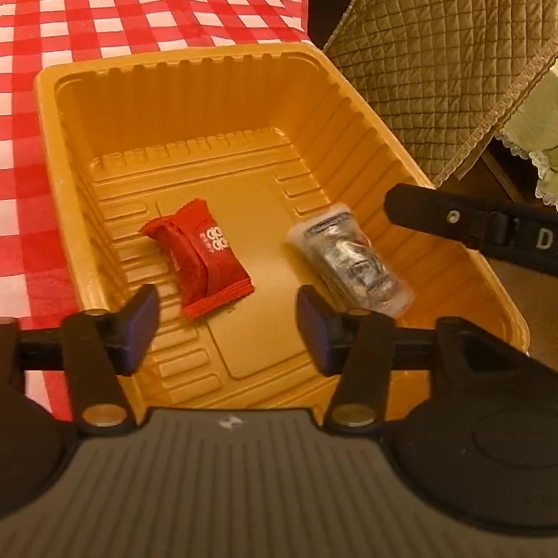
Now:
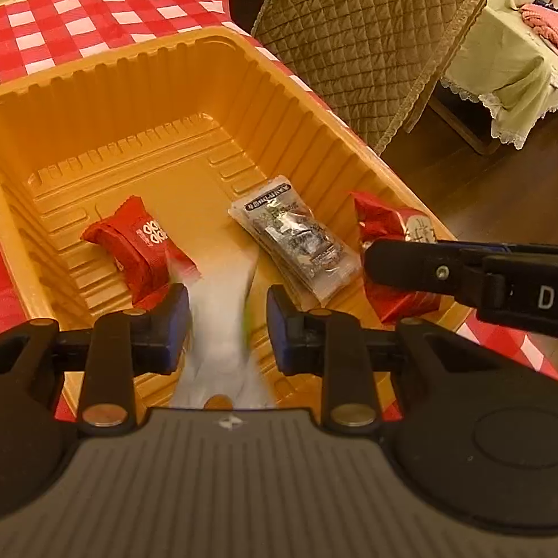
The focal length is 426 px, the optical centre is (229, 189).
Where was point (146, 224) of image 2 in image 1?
[210, 228]
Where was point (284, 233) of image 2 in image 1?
[343, 262]
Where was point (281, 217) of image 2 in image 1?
[341, 246]
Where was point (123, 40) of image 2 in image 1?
[202, 40]
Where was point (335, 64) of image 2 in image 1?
[399, 99]
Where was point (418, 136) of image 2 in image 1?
[465, 185]
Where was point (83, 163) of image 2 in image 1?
[149, 156]
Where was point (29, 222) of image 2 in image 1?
[91, 206]
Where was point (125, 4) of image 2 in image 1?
[207, 5]
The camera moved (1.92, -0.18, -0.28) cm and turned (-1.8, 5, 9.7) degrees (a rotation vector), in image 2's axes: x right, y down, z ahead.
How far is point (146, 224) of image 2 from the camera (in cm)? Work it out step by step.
In image 1: (210, 228)
Lens distortion: small
With the camera's turn undone = (210, 228) rotated by (1.8, -5, -9.7) degrees = (179, 221)
Disparity in x = 179 - 146 = 33 px
Pixels from centre = 179 - 229 = -50 px
Depth = (focal length · move right - pixels from centre · move ahead) / disparity = (426 · 1.92 - (-50) · (-0.28)) / 33 = (817.92 - 14) / 33 = 803.92 / 33 = 24.4 cm
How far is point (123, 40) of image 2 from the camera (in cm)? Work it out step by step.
In image 1: (202, 40)
Lens distortion: too large to triangulate
Estimated depth ≈ 40.8 cm
